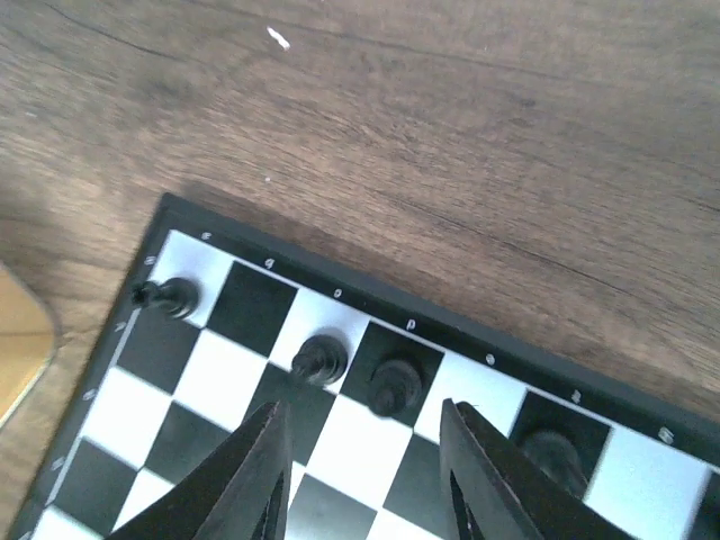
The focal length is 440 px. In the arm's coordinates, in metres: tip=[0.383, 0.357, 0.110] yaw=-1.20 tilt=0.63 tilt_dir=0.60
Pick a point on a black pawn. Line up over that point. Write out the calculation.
Black pawn: pixel (176, 297)
Spot straight below the gripper: (394, 395)
Offset right in the picture ≈ -0.087 m
Offset up in the picture ≈ 0.037 m
Picture right, in the arm's axes = (cos(yaw), sin(yaw)) = (cos(-1.20), sin(-1.20)) = (0.362, -0.932)
Picture up, in the arm's axes = (-sin(yaw), cos(yaw)) = (0.932, 0.362)
Move = offset right × picture right + offset up × picture up = -0.087 × (0.362, -0.932) + 0.037 × (0.932, 0.362) = (0.003, 0.094) m
Target = tip + move = (0.383, 0.357) + (0.003, 0.094) = (0.386, 0.451) m
Length of the move = √(0.003² + 0.094²) = 0.094 m
Lined up to begin with (within 0.02 m)? 0.094 ≥ 0.02, so no
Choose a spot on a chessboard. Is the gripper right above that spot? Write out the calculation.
Chessboard: pixel (169, 385)
Spot straight below the gripper: (394, 395)
Offset right in the picture ≈ -0.095 m
Offset up in the picture ≈ 0.001 m
Picture right, in the arm's axes = (cos(yaw), sin(yaw)) = (cos(-1.20), sin(-1.20)) = (0.362, -0.932)
Picture up, in the arm's axes = (-sin(yaw), cos(yaw)) = (0.932, 0.362)
Move = offset right × picture right + offset up × picture up = -0.095 × (0.362, -0.932) + 0.001 × (0.932, 0.362) = (-0.033, 0.089) m
Target = tip + move = (0.383, 0.357) + (-0.033, 0.089) = (0.350, 0.446) m
Length of the move = √((-0.033)² + 0.089²) = 0.095 m
Lined up (within 0.02 m)? 0.095 ≥ 0.02, so no
